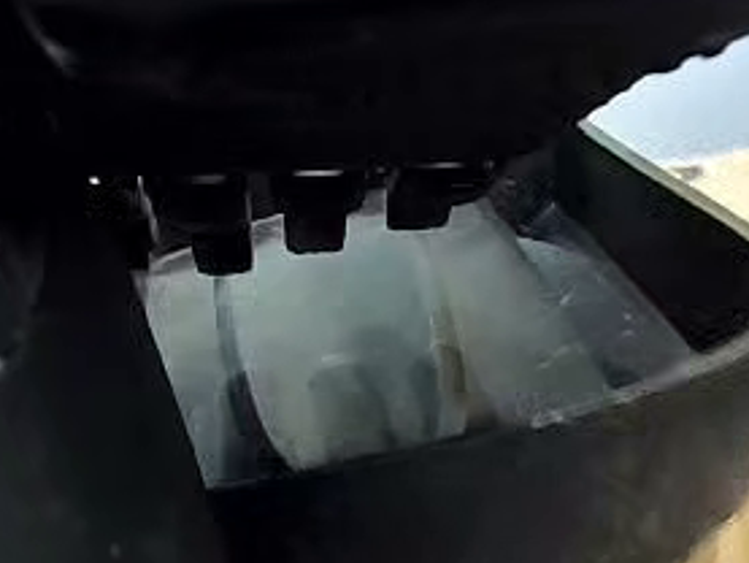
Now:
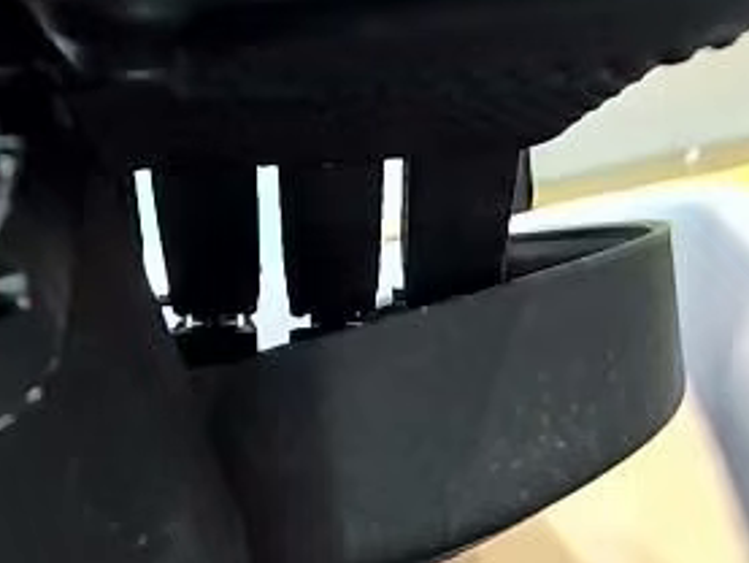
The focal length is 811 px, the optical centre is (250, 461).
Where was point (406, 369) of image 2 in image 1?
moved
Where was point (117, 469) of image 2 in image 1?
on the gripper
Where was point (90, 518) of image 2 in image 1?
on the gripper
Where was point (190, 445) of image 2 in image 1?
on the gripper
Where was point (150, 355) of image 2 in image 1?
on the gripper
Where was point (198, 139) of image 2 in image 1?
on the gripper
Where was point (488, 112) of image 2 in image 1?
on the gripper
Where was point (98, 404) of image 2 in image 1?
on the gripper
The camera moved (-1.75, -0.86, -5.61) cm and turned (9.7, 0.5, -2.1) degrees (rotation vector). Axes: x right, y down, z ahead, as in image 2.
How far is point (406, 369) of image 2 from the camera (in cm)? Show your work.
Same point in image 1: it moved, so can't triangulate
Depth by eye ≈ 7.9 cm
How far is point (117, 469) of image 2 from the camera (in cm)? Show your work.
Same point in image 1: it moves with the camera, so can't triangulate
Depth by eye ≈ 6.3 cm
